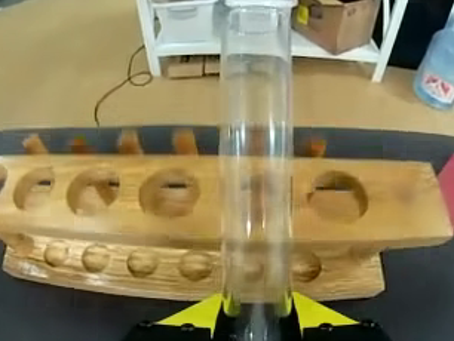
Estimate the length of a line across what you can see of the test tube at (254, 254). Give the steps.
True size ~ 2.0 cm
Opposite edges: (223, 254), (290, 254)
Size in the image = 290 - 223 = 67 px
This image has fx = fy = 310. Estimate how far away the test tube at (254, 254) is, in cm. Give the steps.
Depth = focal length * true size / size in the image = 310 * 2.0 / 67 = 9.3 cm
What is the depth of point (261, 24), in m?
0.096
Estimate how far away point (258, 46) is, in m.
0.096
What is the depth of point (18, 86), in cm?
142.9
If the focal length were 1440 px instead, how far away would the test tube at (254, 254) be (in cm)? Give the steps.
Depth = focal length * true size / size in the image = 1440 * 2.0 / 67 = 43.0 cm
